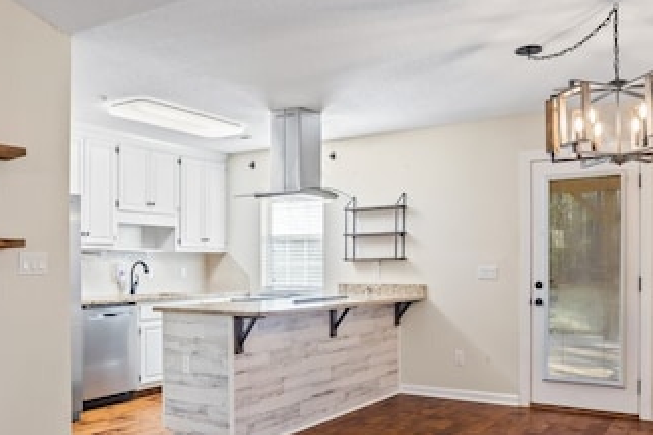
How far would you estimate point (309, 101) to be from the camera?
498cm

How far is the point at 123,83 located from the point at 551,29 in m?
2.71

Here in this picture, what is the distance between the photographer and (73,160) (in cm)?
528

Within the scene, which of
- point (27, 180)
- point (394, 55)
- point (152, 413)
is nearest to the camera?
point (27, 180)

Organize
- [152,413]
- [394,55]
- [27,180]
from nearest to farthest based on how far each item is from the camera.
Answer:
[27,180]
[394,55]
[152,413]

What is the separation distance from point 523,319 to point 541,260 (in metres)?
0.50

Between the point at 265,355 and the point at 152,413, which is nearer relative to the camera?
the point at 265,355

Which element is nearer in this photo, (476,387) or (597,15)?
(597,15)

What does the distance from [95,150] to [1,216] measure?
246 centimetres

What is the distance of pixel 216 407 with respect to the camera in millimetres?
3909

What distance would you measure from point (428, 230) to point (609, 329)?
5.46 feet

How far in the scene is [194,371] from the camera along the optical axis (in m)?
4.01

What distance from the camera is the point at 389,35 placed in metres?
3.71

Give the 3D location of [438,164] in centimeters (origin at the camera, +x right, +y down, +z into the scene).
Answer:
(97, -46, 581)

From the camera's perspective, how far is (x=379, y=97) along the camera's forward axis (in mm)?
4931

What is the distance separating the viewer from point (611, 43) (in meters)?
3.82

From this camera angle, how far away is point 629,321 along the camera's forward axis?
16.2 ft

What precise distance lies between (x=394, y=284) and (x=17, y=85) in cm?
372

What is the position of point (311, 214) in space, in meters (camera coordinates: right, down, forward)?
(-0.16, -0.02, 6.47)

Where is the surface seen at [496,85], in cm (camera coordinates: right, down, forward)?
(117, -91, 465)

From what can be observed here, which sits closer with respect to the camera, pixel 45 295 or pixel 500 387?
pixel 45 295

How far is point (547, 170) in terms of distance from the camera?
17.4 feet

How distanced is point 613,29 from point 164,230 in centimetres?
434
